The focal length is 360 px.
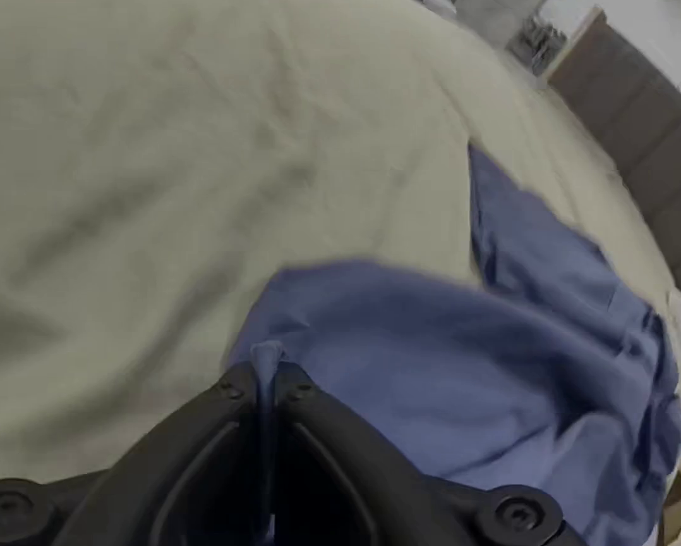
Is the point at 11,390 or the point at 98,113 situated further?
the point at 98,113

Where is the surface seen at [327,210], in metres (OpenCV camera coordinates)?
(-0.006, -0.030, 0.173)

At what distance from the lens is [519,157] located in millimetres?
391

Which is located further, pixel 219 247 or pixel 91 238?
pixel 219 247

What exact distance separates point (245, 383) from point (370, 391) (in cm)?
6.0

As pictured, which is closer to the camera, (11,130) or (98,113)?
(11,130)

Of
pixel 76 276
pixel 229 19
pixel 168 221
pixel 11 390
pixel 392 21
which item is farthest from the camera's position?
pixel 392 21

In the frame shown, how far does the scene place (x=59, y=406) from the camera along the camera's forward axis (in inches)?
3.04

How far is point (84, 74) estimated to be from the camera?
5.18 inches

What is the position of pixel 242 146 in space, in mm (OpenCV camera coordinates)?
(-47, -62, 164)

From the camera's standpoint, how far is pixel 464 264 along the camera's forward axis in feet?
0.700

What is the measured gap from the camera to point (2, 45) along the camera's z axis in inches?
4.26

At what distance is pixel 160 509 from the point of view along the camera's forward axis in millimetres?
51

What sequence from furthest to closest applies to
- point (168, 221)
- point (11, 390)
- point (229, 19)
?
point (229, 19) > point (168, 221) > point (11, 390)

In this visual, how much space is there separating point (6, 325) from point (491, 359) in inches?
8.00

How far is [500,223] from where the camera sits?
25.2 cm

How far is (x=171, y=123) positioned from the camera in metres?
0.147

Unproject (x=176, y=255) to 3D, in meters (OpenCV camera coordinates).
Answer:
(-0.058, -0.005, 0.120)

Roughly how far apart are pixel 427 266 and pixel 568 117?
105.2 centimetres

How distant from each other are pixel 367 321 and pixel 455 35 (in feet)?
2.631

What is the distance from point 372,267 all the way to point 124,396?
0.108 metres

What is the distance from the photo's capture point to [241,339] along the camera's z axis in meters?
0.120

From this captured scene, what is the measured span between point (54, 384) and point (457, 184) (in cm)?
26.8
